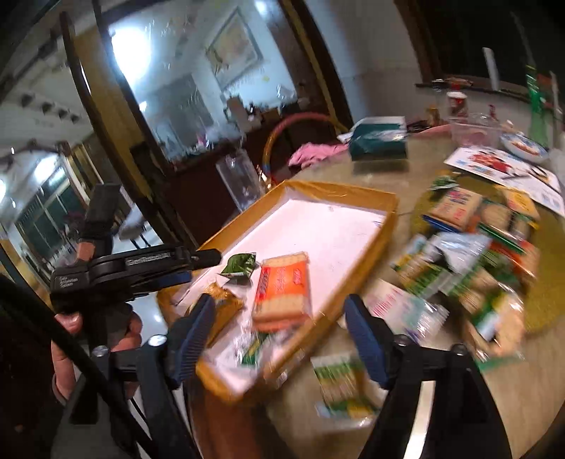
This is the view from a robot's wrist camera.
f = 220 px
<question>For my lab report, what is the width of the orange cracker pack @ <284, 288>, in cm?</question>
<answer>6</answer>
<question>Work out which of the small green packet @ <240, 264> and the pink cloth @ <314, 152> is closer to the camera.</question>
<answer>small green packet</answer>
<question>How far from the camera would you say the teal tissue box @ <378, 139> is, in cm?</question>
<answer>42</answer>
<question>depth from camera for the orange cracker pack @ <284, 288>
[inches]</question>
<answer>9</answer>
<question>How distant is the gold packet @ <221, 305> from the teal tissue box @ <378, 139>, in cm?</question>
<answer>45</answer>
